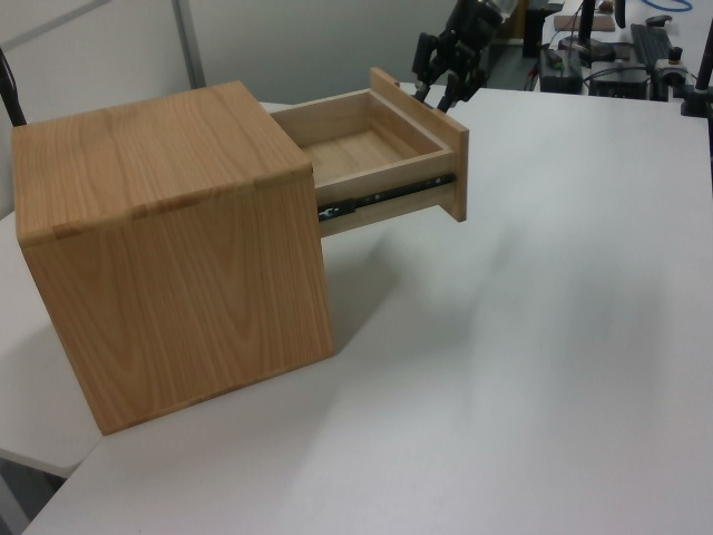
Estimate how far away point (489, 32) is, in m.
1.024
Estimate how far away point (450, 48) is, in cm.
103.6
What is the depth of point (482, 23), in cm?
101.3
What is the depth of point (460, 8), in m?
1.023
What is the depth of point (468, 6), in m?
1.013
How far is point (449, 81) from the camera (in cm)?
108.6
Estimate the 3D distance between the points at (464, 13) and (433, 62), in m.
0.085
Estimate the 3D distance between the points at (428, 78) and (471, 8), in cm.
11.8
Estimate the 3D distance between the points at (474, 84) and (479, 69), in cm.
2.5
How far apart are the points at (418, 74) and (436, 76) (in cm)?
2.8
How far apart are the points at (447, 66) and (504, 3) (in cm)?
11.9
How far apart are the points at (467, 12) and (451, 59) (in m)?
0.070
